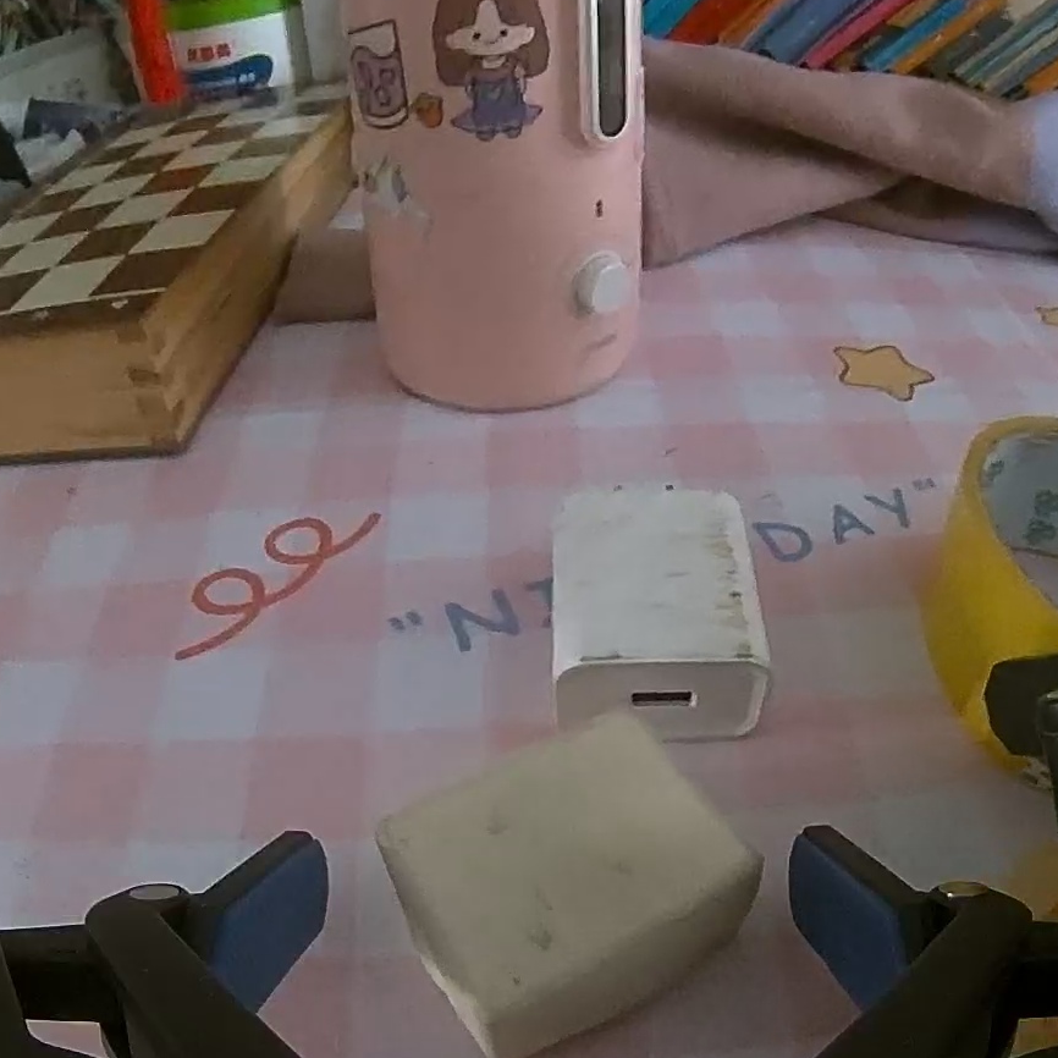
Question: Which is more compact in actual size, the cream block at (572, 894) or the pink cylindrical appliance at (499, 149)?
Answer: The cream block.

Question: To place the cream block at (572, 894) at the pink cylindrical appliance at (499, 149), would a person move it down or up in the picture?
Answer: Up.

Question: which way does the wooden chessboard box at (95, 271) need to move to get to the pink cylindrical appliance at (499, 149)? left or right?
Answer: Right.

